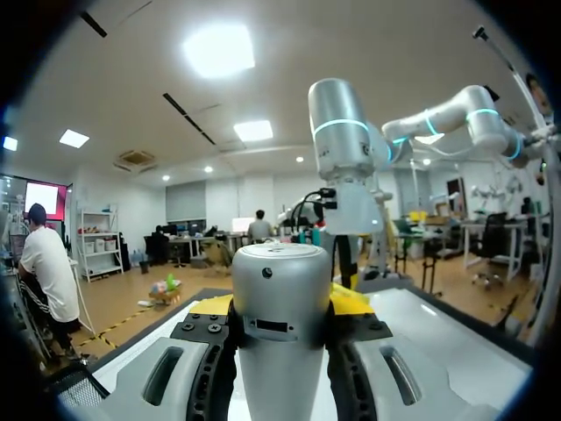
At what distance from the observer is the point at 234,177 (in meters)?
5.043

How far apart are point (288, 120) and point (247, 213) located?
9.389 feet

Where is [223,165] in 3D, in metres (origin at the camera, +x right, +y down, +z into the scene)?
(-1.532, -1.297, 4.356)

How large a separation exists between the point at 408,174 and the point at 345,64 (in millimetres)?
3542

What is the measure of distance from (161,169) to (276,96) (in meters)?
3.506

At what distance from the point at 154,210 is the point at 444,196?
7.835 m

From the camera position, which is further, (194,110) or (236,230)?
(236,230)

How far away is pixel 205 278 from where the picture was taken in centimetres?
324.2

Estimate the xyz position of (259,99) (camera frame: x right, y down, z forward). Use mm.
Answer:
(-355, -1596, 2143)

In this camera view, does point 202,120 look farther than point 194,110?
Yes

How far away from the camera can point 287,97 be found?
2.159 metres

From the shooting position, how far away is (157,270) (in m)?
3.638

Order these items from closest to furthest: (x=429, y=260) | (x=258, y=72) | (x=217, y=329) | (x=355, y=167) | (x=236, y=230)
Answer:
1. (x=217, y=329)
2. (x=355, y=167)
3. (x=258, y=72)
4. (x=429, y=260)
5. (x=236, y=230)

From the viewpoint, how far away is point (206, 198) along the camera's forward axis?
4980mm

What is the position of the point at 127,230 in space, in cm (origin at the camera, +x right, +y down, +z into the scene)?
(-419.1, 34.9, 361.5)

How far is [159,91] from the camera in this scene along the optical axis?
147.2cm

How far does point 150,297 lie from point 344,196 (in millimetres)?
2647

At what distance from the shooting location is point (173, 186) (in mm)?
4970

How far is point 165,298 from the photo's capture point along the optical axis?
1.846 meters

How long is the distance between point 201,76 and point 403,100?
2746mm

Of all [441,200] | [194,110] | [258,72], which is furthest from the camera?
[441,200]

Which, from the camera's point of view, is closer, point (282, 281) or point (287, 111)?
point (282, 281)

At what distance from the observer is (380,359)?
1.69 inches
